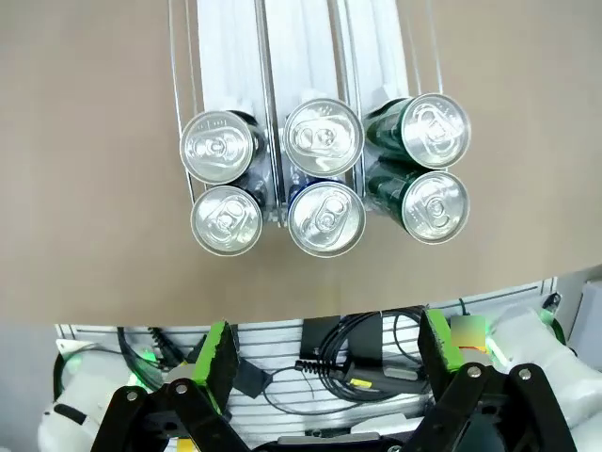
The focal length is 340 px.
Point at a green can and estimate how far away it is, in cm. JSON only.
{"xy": [427, 201], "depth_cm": 22.2}
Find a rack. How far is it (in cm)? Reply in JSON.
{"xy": [254, 56], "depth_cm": 31.0}
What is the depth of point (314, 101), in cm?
20.4
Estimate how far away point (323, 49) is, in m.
0.311
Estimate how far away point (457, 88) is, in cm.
33.0
